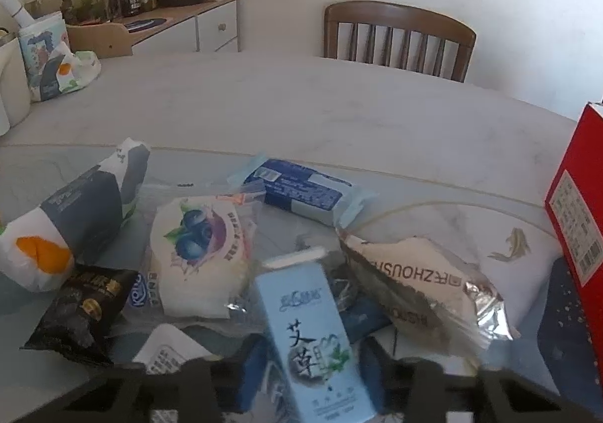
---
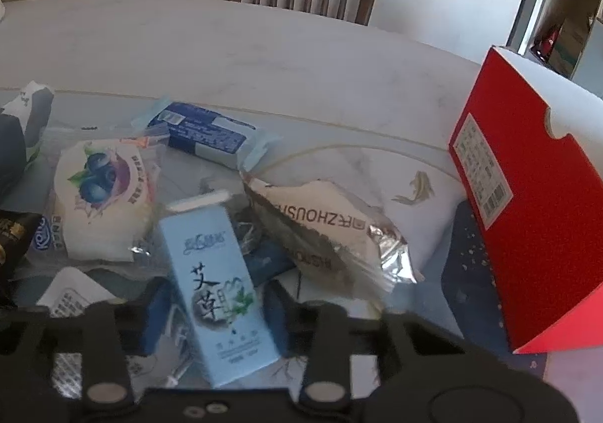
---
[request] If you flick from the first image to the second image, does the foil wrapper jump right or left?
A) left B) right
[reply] A) left
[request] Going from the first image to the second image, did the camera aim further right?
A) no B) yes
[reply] B) yes
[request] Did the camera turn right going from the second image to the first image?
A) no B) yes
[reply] A) no
